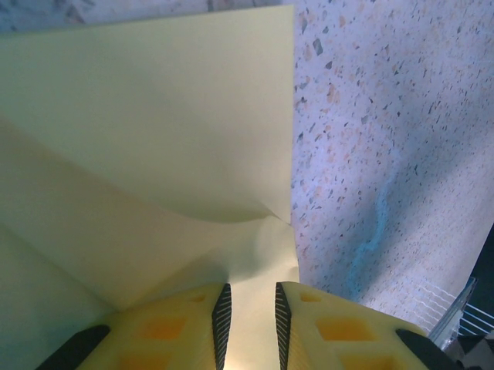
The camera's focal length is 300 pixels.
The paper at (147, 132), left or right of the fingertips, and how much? left: 0.021 m
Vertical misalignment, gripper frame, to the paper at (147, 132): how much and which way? up: 0.055 m
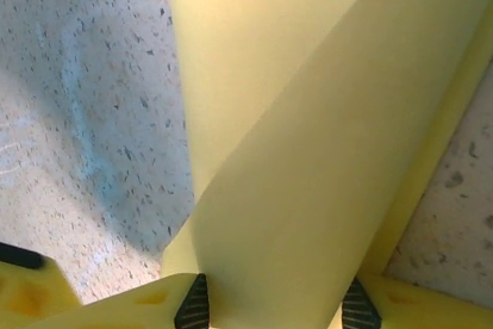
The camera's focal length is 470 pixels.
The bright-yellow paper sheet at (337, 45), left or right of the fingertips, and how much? right: 0.009 m
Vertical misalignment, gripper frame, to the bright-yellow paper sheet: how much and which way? up: 0.051 m
